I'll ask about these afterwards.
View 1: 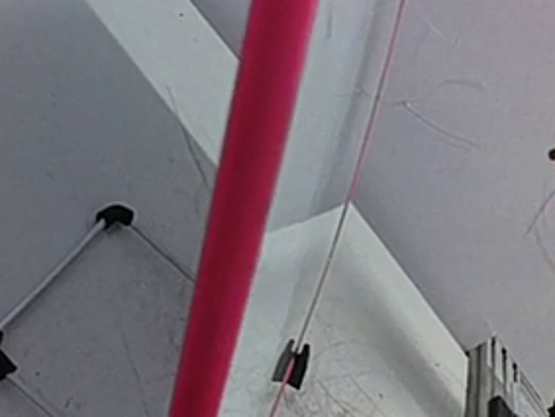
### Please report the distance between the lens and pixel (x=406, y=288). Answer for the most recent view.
Somewhere near 0.732 meters.

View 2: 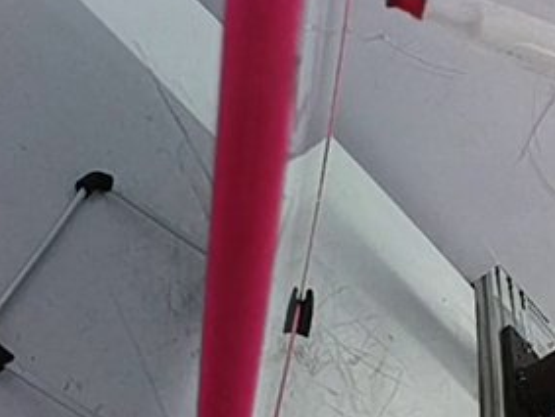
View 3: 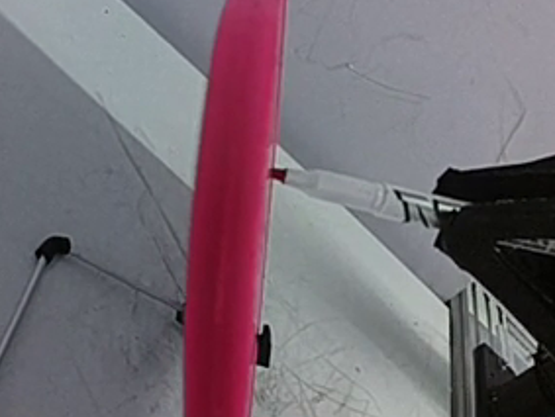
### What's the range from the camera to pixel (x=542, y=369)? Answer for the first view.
Roughly 0.785 meters.

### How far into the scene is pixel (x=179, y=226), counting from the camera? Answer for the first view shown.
Roughly 0.461 meters.

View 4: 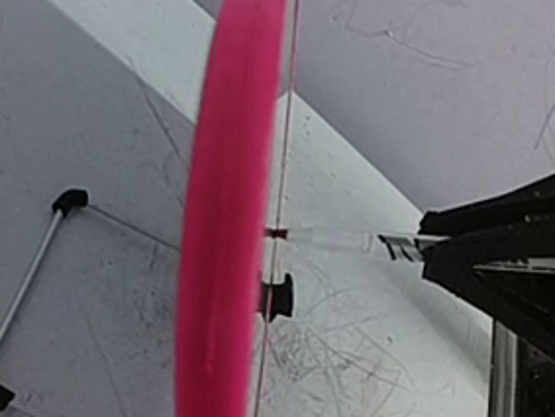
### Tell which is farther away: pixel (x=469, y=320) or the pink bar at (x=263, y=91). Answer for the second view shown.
That's pixel (x=469, y=320).

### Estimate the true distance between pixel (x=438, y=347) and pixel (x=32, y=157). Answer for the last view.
Around 0.388 meters, point to point.

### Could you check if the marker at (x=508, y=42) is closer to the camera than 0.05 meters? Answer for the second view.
no

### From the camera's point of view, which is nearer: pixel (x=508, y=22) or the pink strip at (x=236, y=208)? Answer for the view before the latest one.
the pink strip at (x=236, y=208)

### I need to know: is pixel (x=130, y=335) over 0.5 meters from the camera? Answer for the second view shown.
no

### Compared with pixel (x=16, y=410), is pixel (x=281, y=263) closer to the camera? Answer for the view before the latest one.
no

